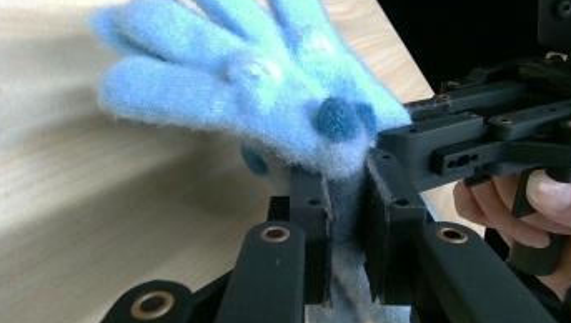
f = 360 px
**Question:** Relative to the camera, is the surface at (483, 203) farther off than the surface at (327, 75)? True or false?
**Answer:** true

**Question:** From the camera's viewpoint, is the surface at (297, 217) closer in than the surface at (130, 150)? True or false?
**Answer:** true

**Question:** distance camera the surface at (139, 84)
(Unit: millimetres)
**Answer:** It's 84 mm away.

